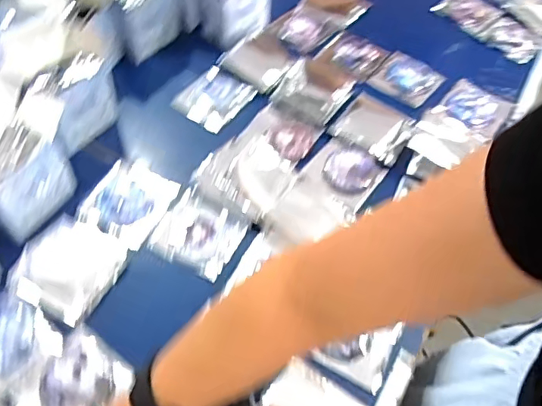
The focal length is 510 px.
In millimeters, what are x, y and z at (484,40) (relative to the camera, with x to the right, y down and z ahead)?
(381, -290, 912)

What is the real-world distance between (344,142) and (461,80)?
256 millimetres

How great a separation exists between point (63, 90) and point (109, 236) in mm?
200

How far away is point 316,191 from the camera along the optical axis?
0.679 m

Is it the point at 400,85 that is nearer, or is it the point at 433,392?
the point at 433,392

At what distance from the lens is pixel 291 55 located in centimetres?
86.4

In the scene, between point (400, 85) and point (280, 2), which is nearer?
point (400, 85)

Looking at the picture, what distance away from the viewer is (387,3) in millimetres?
1193

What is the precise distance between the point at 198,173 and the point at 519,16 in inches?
27.97

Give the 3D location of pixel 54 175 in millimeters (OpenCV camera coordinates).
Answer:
(-263, -34, 622)

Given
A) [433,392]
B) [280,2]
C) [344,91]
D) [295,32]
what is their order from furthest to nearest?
[280,2] > [295,32] > [344,91] > [433,392]

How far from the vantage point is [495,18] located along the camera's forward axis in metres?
0.947

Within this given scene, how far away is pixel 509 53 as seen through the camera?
0.894 meters

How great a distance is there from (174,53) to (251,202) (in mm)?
359

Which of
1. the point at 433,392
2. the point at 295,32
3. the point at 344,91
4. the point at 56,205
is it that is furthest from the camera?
the point at 295,32

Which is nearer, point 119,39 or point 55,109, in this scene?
point 55,109

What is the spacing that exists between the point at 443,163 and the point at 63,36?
538mm

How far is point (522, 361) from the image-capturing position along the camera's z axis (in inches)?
17.00

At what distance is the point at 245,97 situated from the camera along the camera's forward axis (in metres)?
0.777

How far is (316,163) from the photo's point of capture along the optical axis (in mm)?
708

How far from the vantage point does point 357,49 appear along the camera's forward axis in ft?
2.833

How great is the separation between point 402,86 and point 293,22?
229 millimetres

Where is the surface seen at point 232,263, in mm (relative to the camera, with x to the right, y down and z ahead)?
(-49, 77, 649)
